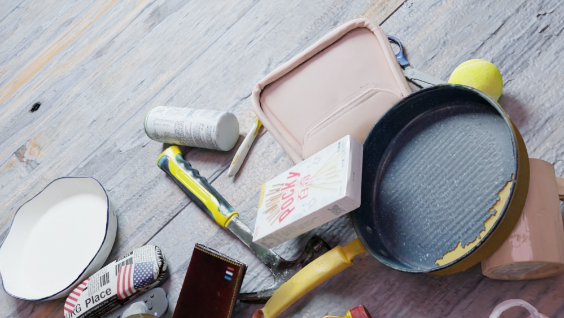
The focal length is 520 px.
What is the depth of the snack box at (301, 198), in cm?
59.9
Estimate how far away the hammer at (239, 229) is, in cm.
71.1
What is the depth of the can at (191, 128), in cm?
79.2
